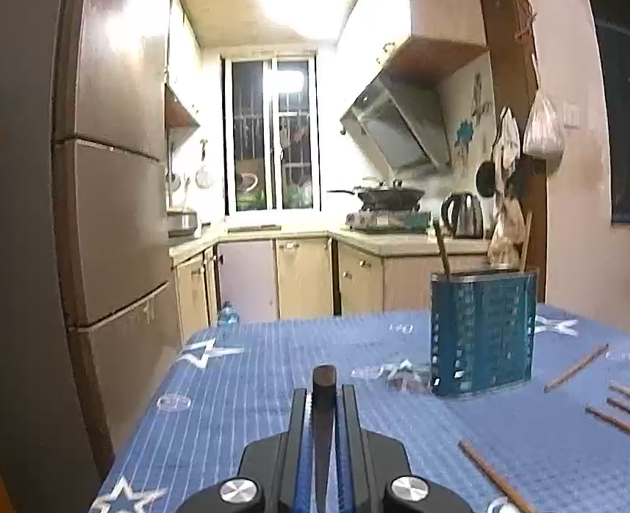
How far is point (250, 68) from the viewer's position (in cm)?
356.2

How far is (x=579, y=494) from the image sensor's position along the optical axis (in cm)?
27.1

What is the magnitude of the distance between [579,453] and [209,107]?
11.781 ft

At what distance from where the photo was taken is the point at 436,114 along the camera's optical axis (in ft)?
7.78

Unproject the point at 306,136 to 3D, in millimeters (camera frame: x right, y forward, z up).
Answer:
(-76, 3719, 1011)

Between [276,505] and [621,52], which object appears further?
[621,52]

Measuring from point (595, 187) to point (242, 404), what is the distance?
65.07 inches

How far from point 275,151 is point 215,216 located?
733 mm

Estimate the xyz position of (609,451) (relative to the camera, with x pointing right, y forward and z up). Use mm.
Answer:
(271, 320, -173)

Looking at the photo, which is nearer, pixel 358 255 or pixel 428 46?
pixel 428 46

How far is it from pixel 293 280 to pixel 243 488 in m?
3.10

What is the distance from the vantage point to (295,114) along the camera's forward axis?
3.68 meters

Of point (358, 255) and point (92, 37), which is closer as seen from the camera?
point (92, 37)

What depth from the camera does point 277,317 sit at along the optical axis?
3.22 meters

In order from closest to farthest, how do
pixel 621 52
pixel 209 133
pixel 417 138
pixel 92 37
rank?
1. pixel 92 37
2. pixel 621 52
3. pixel 417 138
4. pixel 209 133

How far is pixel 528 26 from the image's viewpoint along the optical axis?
144.3 cm

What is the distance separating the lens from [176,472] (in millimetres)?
355

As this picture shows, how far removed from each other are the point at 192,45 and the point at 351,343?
9.624 feet

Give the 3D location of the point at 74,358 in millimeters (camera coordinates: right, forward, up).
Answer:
(-459, 756, -186)

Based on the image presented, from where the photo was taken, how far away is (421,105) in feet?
7.71

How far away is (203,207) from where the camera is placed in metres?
3.51

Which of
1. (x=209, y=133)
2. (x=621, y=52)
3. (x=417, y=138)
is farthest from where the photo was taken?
(x=209, y=133)

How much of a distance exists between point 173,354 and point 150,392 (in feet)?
0.74
